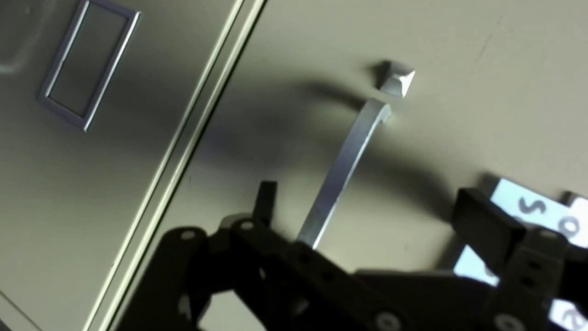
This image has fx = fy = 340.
Euclidean the spot at pixel (189, 156)–the handle located at (342, 169) - 11.5 centimeters
the spot at pixel (364, 71) or the white label located at (551, 213) in front - the white label located at (551, 213)
nearer to lens (the spot at pixel (163, 81) / the handle located at (342, 169)) - the handle located at (342, 169)
distance from camera to the spot at pixel (389, 195) - 17.5 centimeters
range to the spot at pixel (219, 210) - 20.8 centimeters
